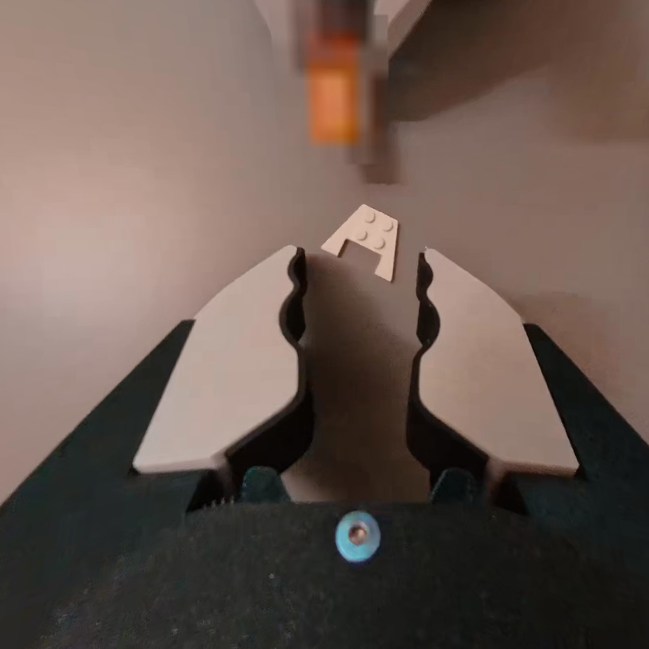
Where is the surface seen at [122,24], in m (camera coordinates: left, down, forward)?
(0.080, -0.120, 0.144)

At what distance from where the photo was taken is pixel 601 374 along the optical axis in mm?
155

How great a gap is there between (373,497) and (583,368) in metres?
0.106

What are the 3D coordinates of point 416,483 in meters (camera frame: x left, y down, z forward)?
(-0.039, 0.064, 0.159)

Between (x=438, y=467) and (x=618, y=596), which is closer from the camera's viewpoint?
(x=618, y=596)

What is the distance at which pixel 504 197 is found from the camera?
0.490 feet

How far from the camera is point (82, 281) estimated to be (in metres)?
0.152

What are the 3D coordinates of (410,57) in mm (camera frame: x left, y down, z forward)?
(-38, -116, 144)

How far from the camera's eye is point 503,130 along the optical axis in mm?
147

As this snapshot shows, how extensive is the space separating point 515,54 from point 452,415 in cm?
16.7

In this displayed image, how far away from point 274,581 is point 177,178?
0.143 m

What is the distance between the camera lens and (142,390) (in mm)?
79

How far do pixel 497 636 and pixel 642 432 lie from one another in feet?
0.549

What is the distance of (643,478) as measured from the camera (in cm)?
5.8

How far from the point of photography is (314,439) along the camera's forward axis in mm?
157

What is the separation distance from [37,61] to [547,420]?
0.683 feet

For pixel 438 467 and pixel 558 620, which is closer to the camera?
pixel 558 620

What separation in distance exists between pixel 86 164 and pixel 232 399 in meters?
0.129

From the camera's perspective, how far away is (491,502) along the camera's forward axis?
67mm

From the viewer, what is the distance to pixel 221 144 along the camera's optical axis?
148 millimetres
